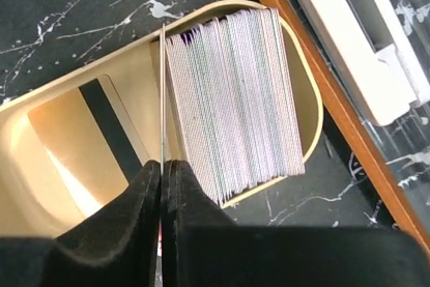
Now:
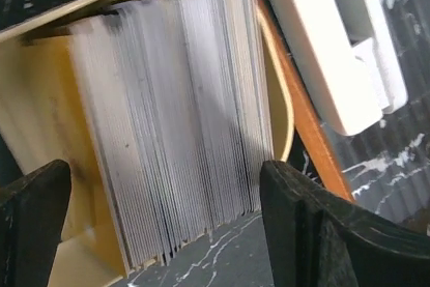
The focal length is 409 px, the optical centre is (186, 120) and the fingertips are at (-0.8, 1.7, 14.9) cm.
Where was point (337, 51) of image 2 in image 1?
[362, 56]
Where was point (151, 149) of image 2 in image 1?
[210, 121]
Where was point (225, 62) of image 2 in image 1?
[260, 64]
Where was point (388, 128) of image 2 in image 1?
[429, 125]
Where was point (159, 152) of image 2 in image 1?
[215, 123]
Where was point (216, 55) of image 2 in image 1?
[253, 59]
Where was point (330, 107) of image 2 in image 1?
[362, 102]
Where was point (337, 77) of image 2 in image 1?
[364, 76]
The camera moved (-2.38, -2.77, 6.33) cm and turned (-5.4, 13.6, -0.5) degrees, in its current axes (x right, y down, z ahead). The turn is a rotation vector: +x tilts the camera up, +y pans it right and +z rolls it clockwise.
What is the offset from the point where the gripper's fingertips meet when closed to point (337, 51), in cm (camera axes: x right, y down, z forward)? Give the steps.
Match in image 1: (362, 56)
Lens distortion: small
Corrected for the turn = (362, 56) rotated by (5.4, -13.6, 0.5) degrees = (259, 23)
Shift in x = 259 - 337 = -78 px
Pixels from centre = 259 - 186 = 73 px
Depth = (focal length * move right - pixels from centre * move ahead) / shift = (409 * (-2.38) - 73 * 6.33) / (-78) = (-973.42 - 462.09) / (-78) = -1435.51 / (-78) = 18.4 cm
Right of the camera = (x - centre x) * depth / focal length = (337 - 186) * 18.4 / 409 = 6.8 cm
Down from the camera = (y - centre y) * depth / focal length = (51 - 120) * 18.4 / 409 = -3.1 cm
Offset = (right, down, depth) - fingertips = (6.8, -3.1, 18.4) - (-0.8, 1.7, 14.9) = (7.6, -4.8, 3.5) cm
Is that point where the fingertips would close? no
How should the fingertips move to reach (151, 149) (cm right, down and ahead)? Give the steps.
Match in image 1: (210, 121)
Lens distortion: small
Corrected for the turn = (210, 121) rotated by (5.4, -13.6, 0.5) degrees = (112, 82)
Shift in y = 82 - 149 = -67 px
Pixels from centre = 82 - 120 = -38 px
Depth = (focal length * move down - pixels from centre * move ahead) / shift = (409 * (-2.77) - (-38) * 6.33) / (-67) = (-1132.93 - (-240.54)) / (-67) = -892.39 / (-67) = 13.3 cm
Right of the camera = (x - centre x) * depth / focal length = (151 - 186) * 13.3 / 409 = -1.1 cm
Down from the camera = (y - centre y) * depth / focal length = (149 - 120) * 13.3 / 409 = 0.9 cm
Offset = (right, down, depth) - fingertips = (-1.1, 0.9, 13.3) - (-0.8, 1.7, 14.9) = (-0.3, -0.8, -1.6) cm
Is that point where the fingertips would close? maybe
